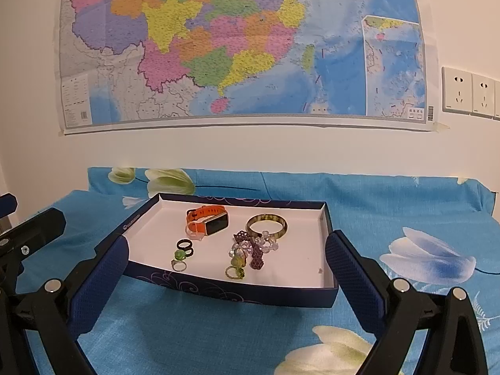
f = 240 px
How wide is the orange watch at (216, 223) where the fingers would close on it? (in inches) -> I'd put it at 2.7 inches.
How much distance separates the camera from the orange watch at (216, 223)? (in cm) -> The depth is 35.5 centimetres.
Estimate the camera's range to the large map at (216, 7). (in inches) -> Approximately 15.3 inches.
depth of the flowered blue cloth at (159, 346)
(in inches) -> I'd say 6.9 inches.
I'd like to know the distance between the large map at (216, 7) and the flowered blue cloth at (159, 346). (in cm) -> Close to 52.0 centimetres.
